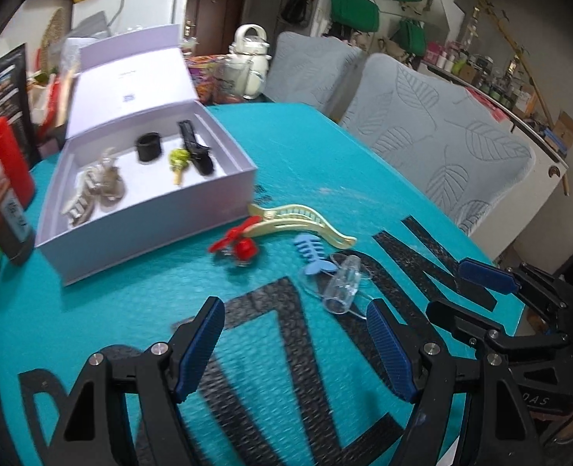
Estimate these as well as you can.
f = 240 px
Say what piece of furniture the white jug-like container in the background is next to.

The white jug-like container is next to a grey chair with a leaf pattern.

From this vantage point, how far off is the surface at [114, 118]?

25.5 centimetres or so.

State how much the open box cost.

I can't tell from the photo how much the open box cost.

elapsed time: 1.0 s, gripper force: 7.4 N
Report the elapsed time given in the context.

The elapsed time is 1.0 s.

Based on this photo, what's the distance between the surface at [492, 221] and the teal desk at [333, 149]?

It's about 110.9 centimetres.

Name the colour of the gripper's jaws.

The gripper's jaws are black.

